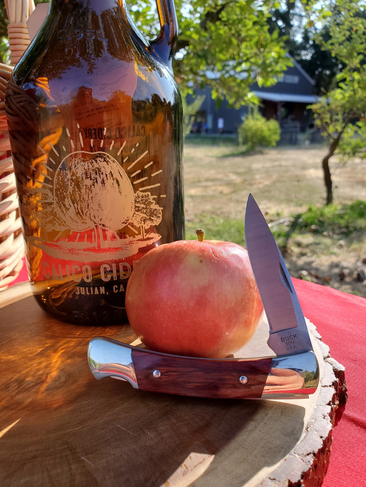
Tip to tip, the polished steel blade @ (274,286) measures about 7.0 cm.
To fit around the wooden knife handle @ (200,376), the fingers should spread 1.6 cm.
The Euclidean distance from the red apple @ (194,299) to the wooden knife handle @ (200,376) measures 3.3 cm.
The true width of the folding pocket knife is 8.8 cm.
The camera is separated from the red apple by 22.0 cm.
